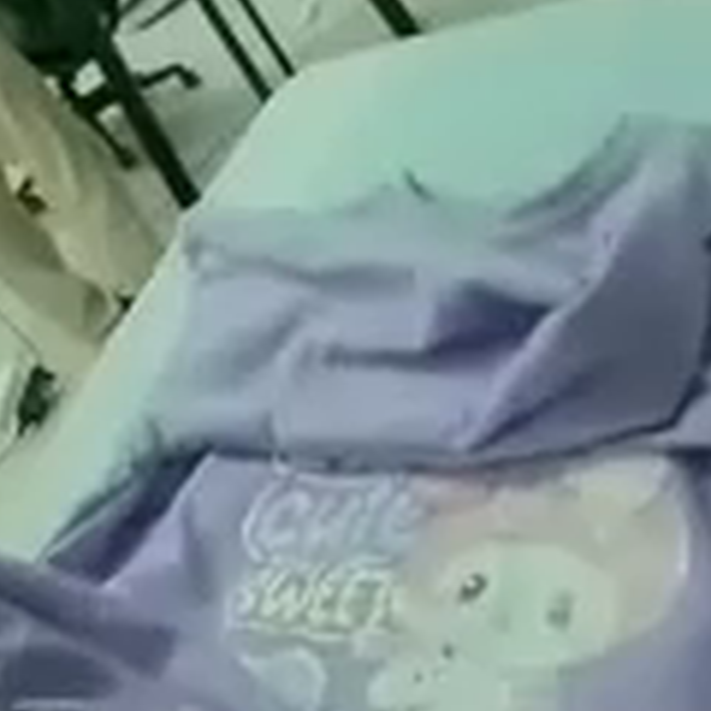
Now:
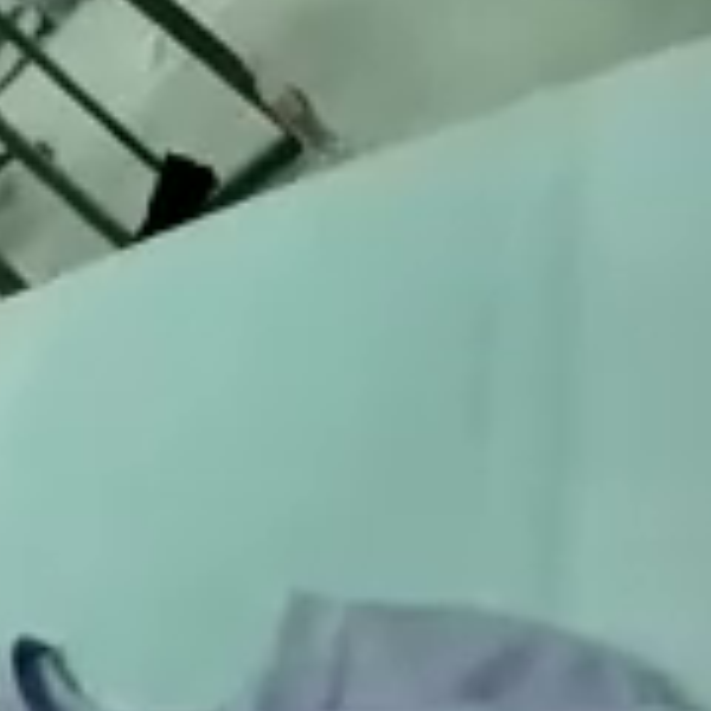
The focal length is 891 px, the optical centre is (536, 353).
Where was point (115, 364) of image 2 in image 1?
[455, 72]
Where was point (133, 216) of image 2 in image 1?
hidden
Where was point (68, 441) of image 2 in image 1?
[419, 106]
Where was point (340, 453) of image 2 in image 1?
[621, 93]
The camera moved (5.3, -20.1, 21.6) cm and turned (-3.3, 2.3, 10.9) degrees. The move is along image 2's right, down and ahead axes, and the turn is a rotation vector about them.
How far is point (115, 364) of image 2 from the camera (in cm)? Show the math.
Same point in image 1: (455, 72)
Lens distortion: too large to triangulate
Estimated depth ≈ 32.9 cm
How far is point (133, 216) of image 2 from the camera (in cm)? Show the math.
Same point in image 1: hidden, so can't triangulate
Estimated depth ≈ 187.6 cm
